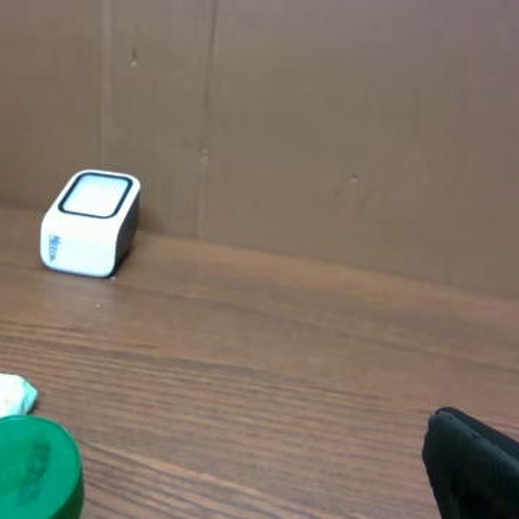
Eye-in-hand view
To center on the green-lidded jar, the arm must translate left.
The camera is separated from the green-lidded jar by 197 mm.
